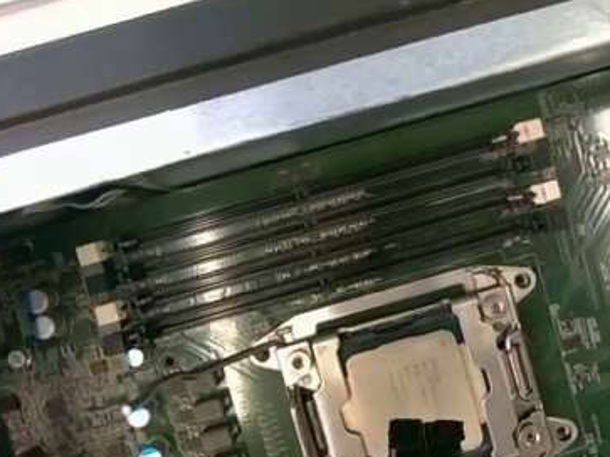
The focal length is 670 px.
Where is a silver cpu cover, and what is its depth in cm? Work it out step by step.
Position in the image: (360, 365)
Opposite edges: (296, 426), (527, 363)
Span in pixels = √((527 - 296)² + (426 - 363)²) = 239 px
Real span ≈ 8.2 cm
Depth = focal length × real span / span in pixels = 670 × 8.2 / 239 = 23.0 cm
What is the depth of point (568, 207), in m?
0.23
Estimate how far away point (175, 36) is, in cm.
8.1
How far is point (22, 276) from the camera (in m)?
0.23
